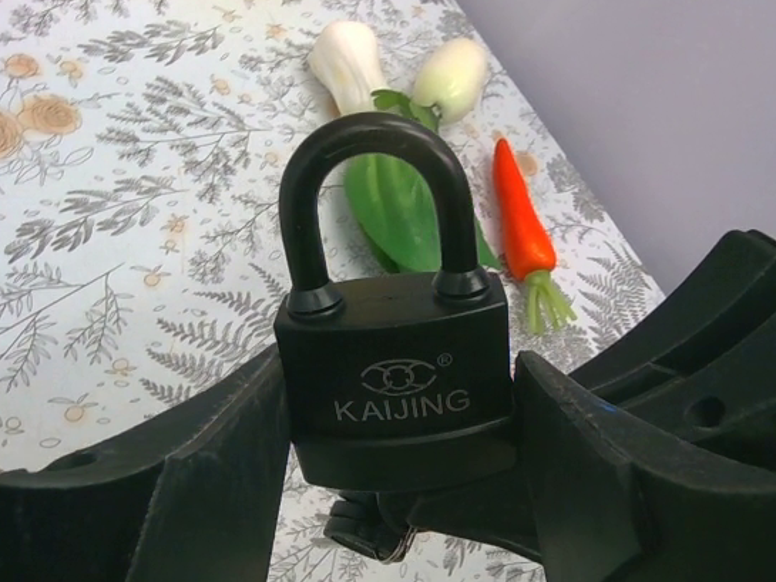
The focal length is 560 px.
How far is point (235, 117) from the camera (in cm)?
41.9
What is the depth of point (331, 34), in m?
0.44
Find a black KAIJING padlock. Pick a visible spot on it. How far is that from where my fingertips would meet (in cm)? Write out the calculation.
Where the fingertips would meet: at (406, 361), depth ≈ 14.9 cm
Black KAIJING padlock: at (396, 359), depth ≈ 12.2 cm
Forward = object depth - fingertip depth = 12.2 - 14.9 = -2.7 cm
Right of the fingertips ≈ -0.2 cm
Down from the fingertips ≈ -0.4 cm
Straight-line distance = sqrt(forward^2 + right^2 + down^2) = sqrt((-2.7)^2 + (-0.2)^2 + (-0.4)^2) = 2.7 cm
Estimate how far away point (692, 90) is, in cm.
55.8
